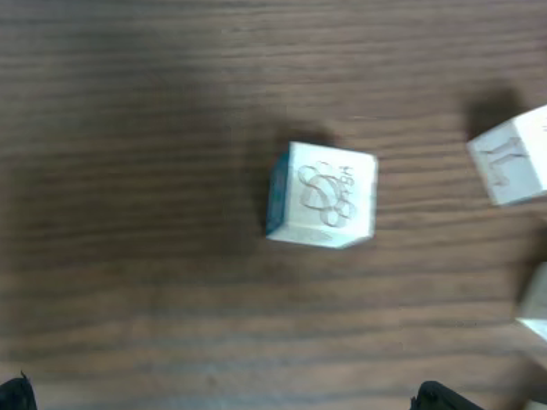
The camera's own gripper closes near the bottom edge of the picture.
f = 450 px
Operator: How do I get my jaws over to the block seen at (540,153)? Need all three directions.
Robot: 0.121 m to the right, 0.029 m up, 0.098 m forward
